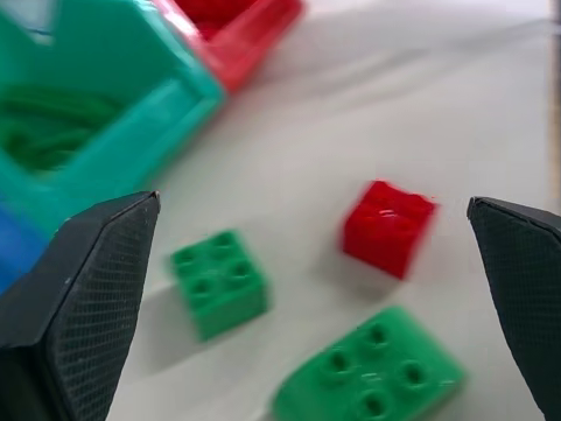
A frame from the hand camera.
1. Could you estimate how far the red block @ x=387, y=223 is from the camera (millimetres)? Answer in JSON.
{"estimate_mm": 187}
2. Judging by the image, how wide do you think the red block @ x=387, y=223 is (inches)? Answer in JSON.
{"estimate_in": 1.2}
